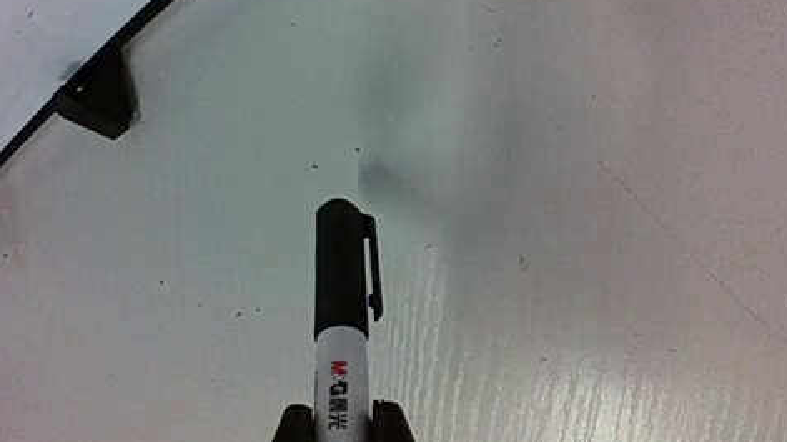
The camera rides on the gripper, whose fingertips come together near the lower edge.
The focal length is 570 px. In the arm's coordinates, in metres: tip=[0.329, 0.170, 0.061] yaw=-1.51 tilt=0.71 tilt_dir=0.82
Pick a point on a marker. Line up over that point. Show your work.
Marker: at (343, 301)
Where the gripper would land: (358, 423)
Error right in the picture ≈ -0.012 m
Error up in the picture ≈ 0.018 m
Picture right, in the arm's axes = (cos(yaw), sin(yaw)) = (cos(-1.51), sin(-1.51)) = (0.061, -0.998)
Picture up, in the arm's axes = (-sin(yaw), cos(yaw)) = (0.998, 0.061)
Move = error right × picture right + error up × picture up = -0.012 × (0.061, -0.998) + 0.018 × (0.998, 0.061) = (0.017, 0.013) m
Goal = tip + move = (0.329, 0.170) + (0.017, 0.013) = (0.346, 0.183) m
Length of the move = √(0.017² + 0.013²) = 0.021 m
Lined up to begin with (within 0.02 m)? 0.021 ≥ 0.02, so no
